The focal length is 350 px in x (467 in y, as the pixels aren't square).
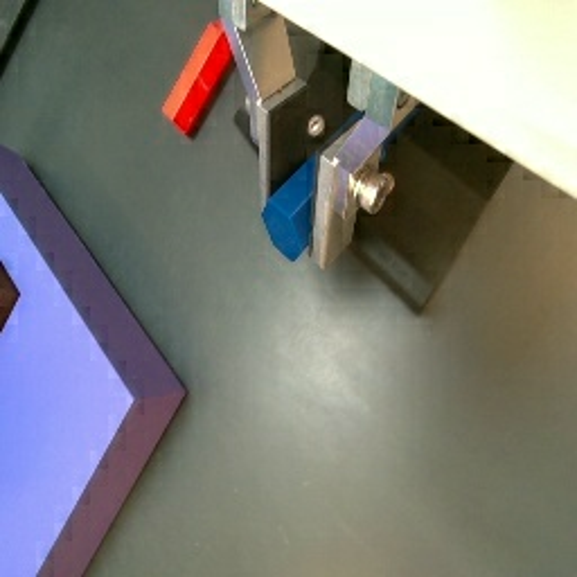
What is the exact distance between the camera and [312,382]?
0.211m

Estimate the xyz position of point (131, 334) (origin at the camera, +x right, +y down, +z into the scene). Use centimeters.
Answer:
(-9.8, 2.2, 23.1)

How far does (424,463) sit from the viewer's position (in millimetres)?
188

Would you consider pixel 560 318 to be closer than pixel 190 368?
Yes

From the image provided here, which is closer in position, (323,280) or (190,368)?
(323,280)

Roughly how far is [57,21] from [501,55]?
38.2cm

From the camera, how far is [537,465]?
0.172 meters

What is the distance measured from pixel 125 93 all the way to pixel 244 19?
20.5 centimetres

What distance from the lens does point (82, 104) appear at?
0.968 feet

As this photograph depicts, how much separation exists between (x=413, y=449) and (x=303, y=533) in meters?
0.073

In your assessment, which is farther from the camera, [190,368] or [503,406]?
[190,368]

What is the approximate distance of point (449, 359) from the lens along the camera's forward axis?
18.9 centimetres

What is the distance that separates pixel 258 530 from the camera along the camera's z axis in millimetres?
212

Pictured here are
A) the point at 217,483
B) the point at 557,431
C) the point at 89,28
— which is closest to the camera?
the point at 557,431

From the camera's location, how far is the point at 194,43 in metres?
0.265

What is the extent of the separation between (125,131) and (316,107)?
156mm

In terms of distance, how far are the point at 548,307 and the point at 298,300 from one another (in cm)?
13.2

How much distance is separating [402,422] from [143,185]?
21.8cm

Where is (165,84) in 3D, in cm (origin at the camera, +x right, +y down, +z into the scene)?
(-8.9, -11.9, 26.9)

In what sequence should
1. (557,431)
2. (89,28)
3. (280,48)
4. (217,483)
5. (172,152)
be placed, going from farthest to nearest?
(89,28) > (172,152) > (217,483) > (557,431) > (280,48)

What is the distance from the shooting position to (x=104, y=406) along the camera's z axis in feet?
0.623

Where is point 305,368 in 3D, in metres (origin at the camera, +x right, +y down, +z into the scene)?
(0.014, 0.035, 0.213)

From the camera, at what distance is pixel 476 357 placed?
18.5 centimetres
